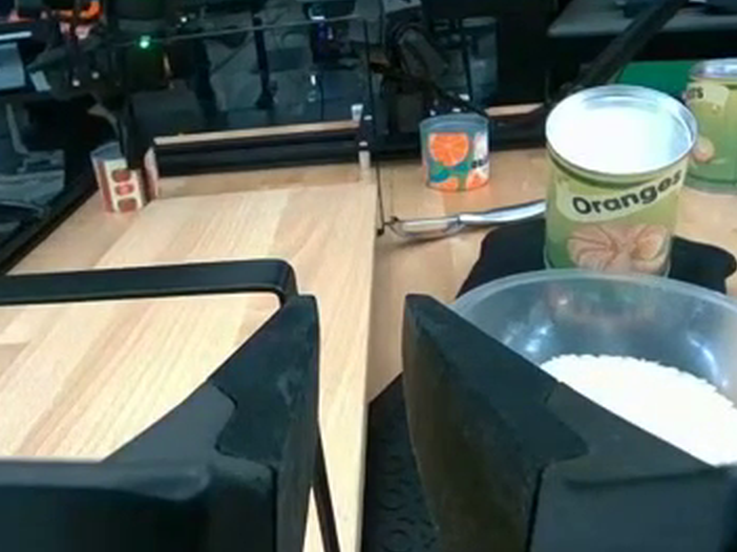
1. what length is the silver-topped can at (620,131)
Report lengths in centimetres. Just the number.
9.5
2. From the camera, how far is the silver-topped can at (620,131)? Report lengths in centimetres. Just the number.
33.3
